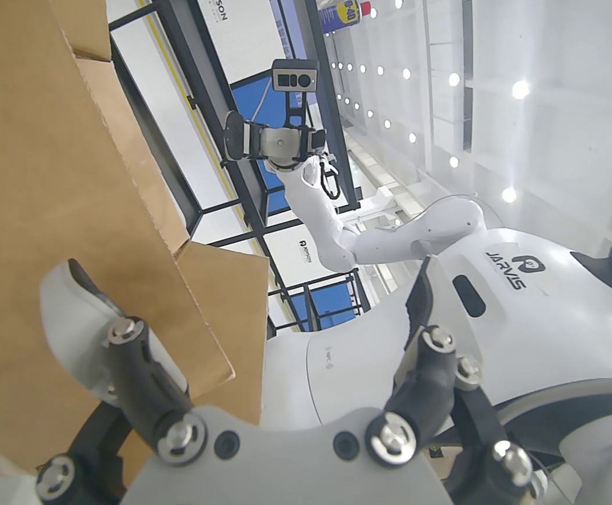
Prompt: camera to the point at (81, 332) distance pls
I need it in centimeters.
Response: Maybe 7.1 centimeters.

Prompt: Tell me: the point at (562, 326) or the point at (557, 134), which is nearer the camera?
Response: The point at (562, 326) is in front.

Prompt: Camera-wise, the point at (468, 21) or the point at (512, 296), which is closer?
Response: I'd say the point at (512, 296).

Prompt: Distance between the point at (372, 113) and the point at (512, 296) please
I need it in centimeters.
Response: About 685.0 centimeters.

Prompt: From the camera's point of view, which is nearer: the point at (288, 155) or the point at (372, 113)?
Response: The point at (288, 155) is nearer the lens.

